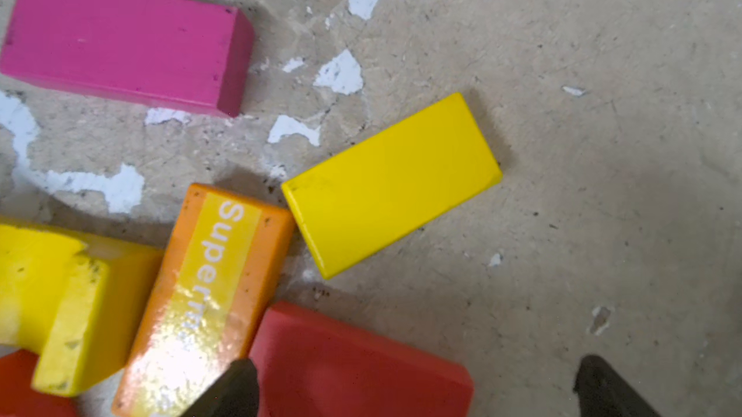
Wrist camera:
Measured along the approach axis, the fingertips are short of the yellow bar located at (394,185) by 1.4 in.
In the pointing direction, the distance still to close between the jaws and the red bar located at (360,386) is 0.3 in.
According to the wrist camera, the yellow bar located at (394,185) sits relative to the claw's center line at 1.2 in up.
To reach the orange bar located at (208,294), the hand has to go left.
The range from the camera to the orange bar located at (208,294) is 4.2 in.
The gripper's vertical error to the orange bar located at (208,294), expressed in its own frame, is 0.4 in up.
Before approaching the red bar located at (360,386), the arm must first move 0.5 in left and 0.5 in down.
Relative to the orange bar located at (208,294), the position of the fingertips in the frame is lower.
